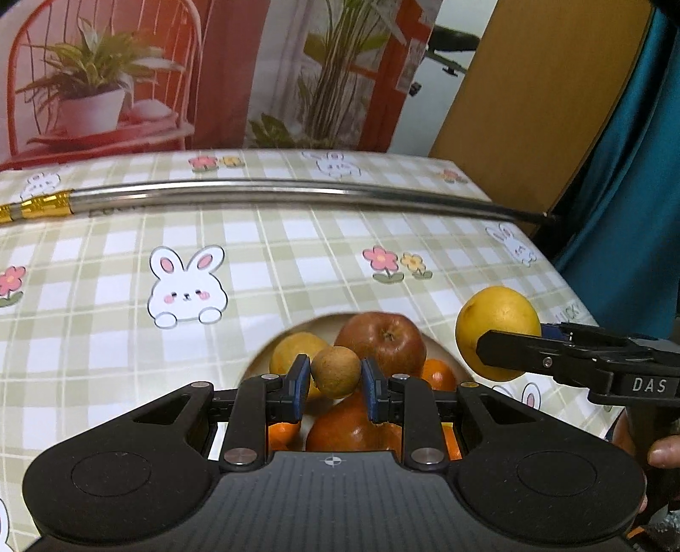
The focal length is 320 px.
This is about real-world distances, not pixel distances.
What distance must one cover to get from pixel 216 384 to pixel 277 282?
4.37 inches

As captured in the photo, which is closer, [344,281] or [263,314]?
[263,314]

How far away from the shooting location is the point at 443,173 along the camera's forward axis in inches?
22.32

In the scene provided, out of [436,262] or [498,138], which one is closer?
[436,262]

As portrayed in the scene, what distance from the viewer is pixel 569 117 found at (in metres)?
0.432

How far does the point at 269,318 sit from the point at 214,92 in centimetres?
51.1

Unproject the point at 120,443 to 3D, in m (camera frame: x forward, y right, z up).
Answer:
(0.053, -0.048, -0.036)

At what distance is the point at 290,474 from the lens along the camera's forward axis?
5.3 centimetres

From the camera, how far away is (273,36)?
0.455 m

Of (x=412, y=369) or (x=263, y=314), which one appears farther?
(x=263, y=314)

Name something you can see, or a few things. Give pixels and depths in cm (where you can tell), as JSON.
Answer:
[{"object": "yellow fruit", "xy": [293, 346]}, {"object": "red apple", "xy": [379, 338], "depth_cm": 19.8}, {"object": "white plate", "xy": [259, 365], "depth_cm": 19.8}, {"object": "long metal pole", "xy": [276, 195], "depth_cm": 34.6}, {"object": "small round brown fruit", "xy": [336, 370], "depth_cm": 14.1}, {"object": "checked tablecloth", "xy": [276, 259], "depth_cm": 30.0}]

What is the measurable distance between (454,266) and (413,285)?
7.9 cm

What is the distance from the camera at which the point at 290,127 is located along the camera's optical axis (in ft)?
2.096

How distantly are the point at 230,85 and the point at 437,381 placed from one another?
615mm

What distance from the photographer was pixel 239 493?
0.150ft

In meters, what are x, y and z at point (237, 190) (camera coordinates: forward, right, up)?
(0.326, -0.105, 0.104)

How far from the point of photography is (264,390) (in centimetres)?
9.7

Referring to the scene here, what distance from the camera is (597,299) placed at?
0.442m
